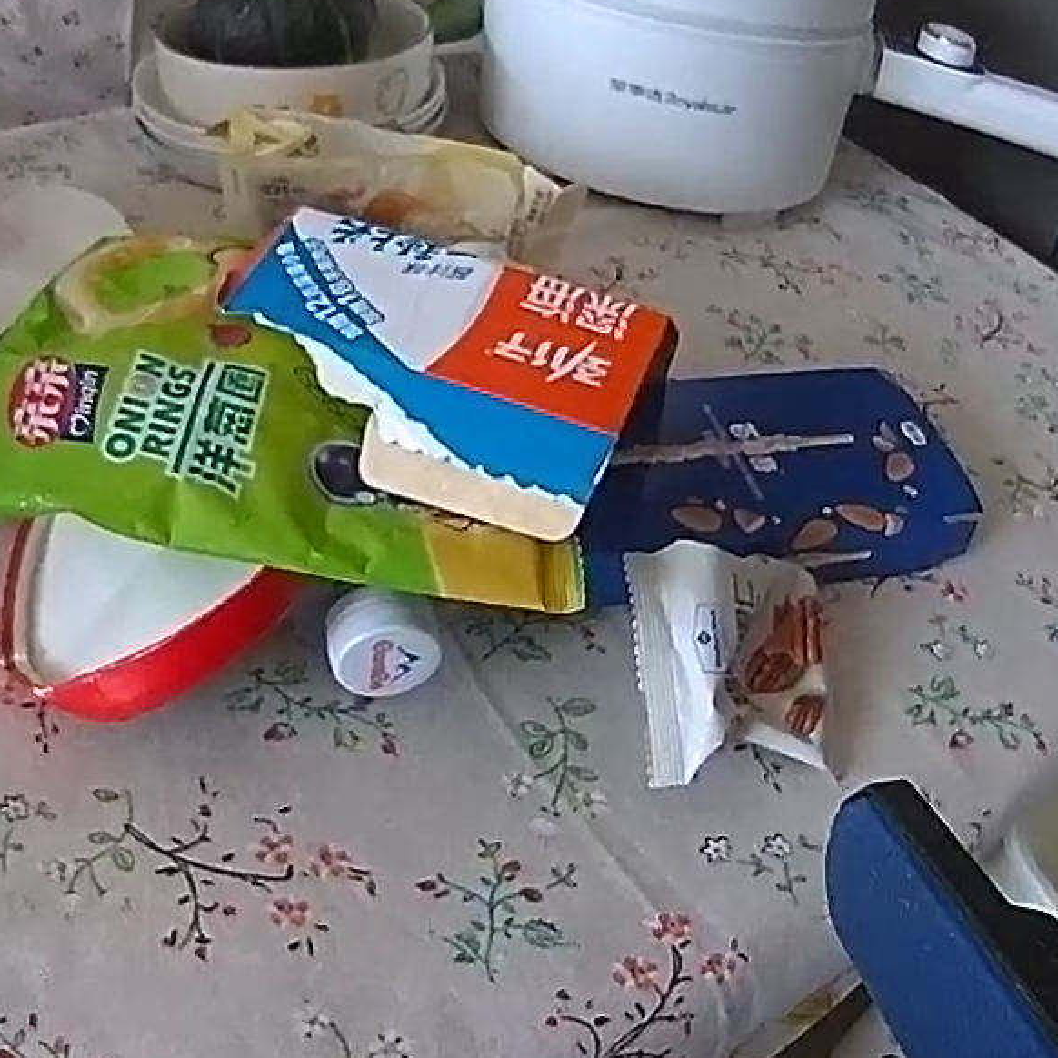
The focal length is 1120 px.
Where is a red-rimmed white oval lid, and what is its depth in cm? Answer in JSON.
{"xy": [140, 611], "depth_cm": 31.4}
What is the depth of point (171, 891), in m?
0.300
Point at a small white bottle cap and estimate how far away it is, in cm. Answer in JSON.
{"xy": [377, 651], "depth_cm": 32.5}
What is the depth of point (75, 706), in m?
0.315
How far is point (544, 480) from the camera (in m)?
0.281
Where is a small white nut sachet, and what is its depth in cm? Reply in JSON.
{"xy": [738, 684], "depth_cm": 33.2}
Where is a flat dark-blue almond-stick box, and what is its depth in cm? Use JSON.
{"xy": [802, 484], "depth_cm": 40.6}
